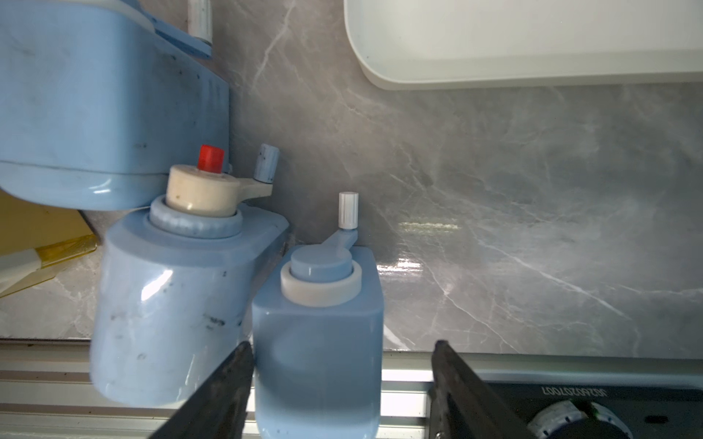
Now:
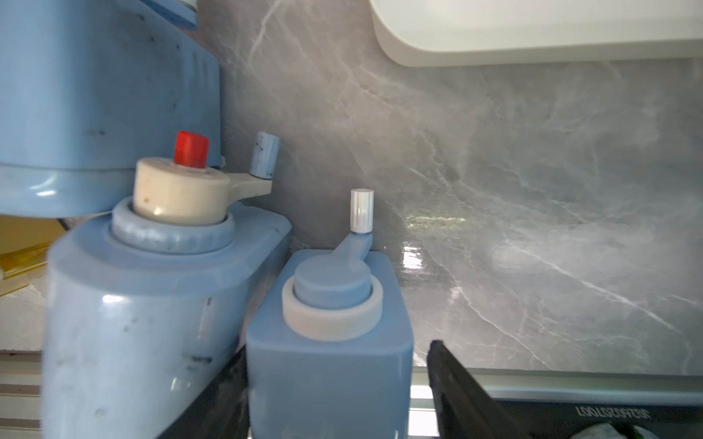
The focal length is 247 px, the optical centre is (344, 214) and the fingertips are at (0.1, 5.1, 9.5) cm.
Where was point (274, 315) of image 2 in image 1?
[274, 290]
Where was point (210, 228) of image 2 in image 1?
[225, 219]
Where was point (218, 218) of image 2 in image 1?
[230, 213]
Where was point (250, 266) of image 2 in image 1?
[255, 251]
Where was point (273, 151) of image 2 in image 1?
[274, 159]
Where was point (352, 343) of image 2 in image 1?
[336, 308]
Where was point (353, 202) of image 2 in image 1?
[341, 203]
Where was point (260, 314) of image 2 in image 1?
[263, 289]
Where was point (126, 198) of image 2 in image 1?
[160, 196]
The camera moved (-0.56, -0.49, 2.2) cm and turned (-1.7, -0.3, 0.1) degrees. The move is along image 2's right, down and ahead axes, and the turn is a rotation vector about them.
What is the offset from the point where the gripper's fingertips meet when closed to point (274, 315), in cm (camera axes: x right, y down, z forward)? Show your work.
In image 1: (274, 290)
Lens distortion: small
Without the rotation = (274, 290) rotated by (1.7, 0.3, -0.1) degrees = (276, 282)
Shift in y = 282 - 315 = -33 px
Pixels from centre = 282 - 214 = 68 px
Depth = (focal length * move down - pixels from centre * move ahead) / shift = (247 * (-0.49) - 68 * 2.2) / (-33) = (-121.03 - 149.6) / (-33) = -270.63 / (-33) = 8.2 cm
Right of the camera ≈ -2.3 cm
Down from the camera ≈ 3.1 cm
Offset = (right, down, depth) - fingertips = (-2.3, 3.1, 8.2) - (0.1, 5.1, 9.5) = (-2.4, -2.0, -1.3) cm
Between the fingers? no
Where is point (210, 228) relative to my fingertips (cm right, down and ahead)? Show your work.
In image 1: (225, 219)
Lens distortion: small
Without the rotation = (225, 219) rotated by (1.7, 0.3, -0.1) degrees = (227, 212)
Shift in x = 227 - 210 = 17 px
Pixels from centre = 227 - 344 = -117 px
Depth = (focal length * move right - pixels from centre * move ahead) / shift = (247 * (-0.56) - (-117) * 2.2) / 17 = (-138.32 - (-257.4)) / 17 = 119.08 / 17 = 7.0 cm
Right of the camera = (x - centre x) * depth / focal length = (210 - 344) * 7.0 / 247 = -3.8 cm
Down from the camera = (y - centre y) * depth / focal length = (228 - 214) * 7.0 / 247 = 0.4 cm
Offset = (right, down, depth) - fingertips = (-3.8, 0.4, 7.0) - (0.1, 5.1, 9.5) = (-3.9, -4.7, -2.5) cm
Between the fingers? no
